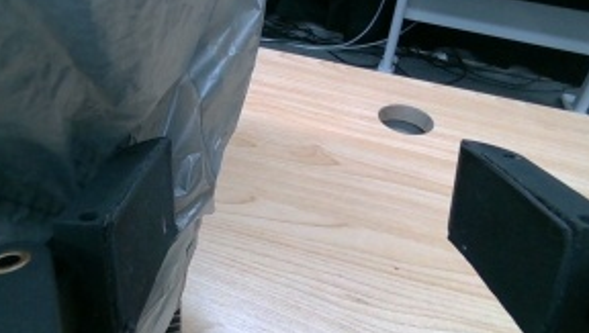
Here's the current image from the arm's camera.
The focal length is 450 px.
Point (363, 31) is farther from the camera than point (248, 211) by 1.680 metres.
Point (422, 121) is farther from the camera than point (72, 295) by 0.340 metres.
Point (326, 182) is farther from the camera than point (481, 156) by 0.234 metres.
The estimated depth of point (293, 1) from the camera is 2.106 metres.
